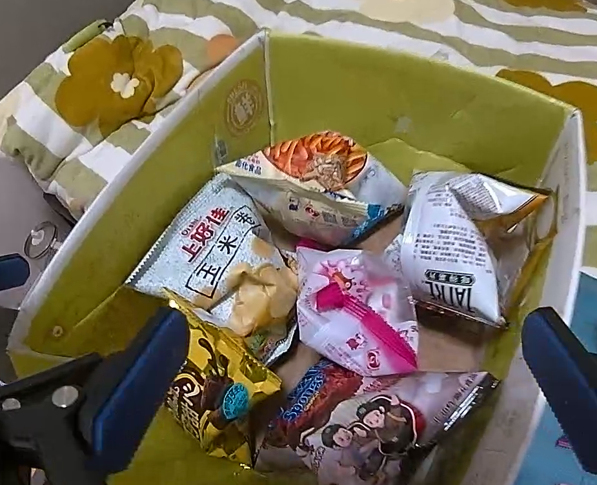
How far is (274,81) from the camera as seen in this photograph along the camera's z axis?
32.4 centimetres

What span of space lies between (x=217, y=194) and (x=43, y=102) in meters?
0.759

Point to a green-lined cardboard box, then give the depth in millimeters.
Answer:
(403, 88), 293 millimeters

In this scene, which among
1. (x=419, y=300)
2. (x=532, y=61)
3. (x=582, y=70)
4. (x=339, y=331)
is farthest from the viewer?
(x=532, y=61)

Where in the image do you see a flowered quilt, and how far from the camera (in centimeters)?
(481, 4), 84.8 centimeters

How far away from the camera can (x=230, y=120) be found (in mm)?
299

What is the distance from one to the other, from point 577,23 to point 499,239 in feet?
3.041

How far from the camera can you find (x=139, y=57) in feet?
2.727

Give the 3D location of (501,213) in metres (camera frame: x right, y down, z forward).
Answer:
(0.128, -0.017, 0.229)

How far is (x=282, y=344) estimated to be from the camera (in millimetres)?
271

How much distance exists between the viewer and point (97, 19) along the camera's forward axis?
985 mm

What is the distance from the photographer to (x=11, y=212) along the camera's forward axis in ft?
3.391

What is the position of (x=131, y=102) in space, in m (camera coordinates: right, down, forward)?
(-0.386, -0.301, 0.802)

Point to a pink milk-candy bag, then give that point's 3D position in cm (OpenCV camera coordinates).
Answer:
(358, 314), at (3.2, 4.0, 21.3)

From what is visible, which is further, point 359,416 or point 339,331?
point 339,331

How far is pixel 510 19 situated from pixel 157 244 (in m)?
1.022

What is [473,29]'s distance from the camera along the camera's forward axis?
0.789 m

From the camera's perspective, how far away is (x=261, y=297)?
258 millimetres

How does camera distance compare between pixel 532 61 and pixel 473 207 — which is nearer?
pixel 473 207

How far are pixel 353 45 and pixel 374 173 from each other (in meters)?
0.108
